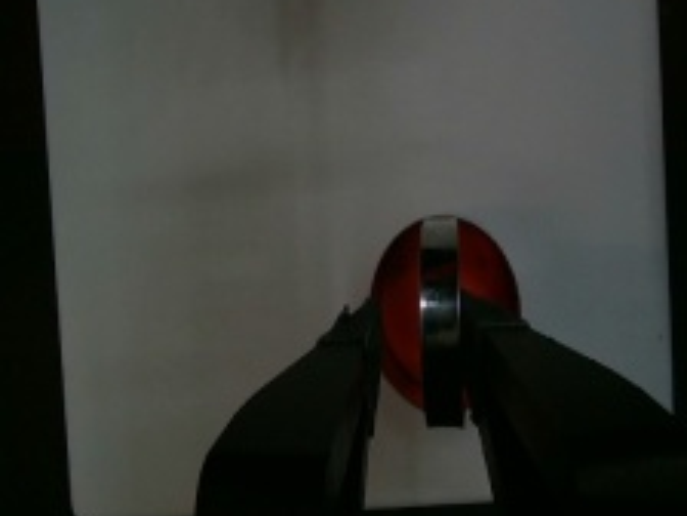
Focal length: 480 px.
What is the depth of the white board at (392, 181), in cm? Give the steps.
Actual size ≈ 27.7 cm
Edge pixels: (53, 195), (660, 171)
Size in the image = √((660 - 53)² + (195 - 171)²) = 607 px
Depth = focal length × actual size / size in the image = 480 × 27.7 / 607 = 21.9 cm
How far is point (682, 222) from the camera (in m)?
0.21
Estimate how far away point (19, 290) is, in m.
0.23
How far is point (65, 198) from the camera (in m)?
0.22
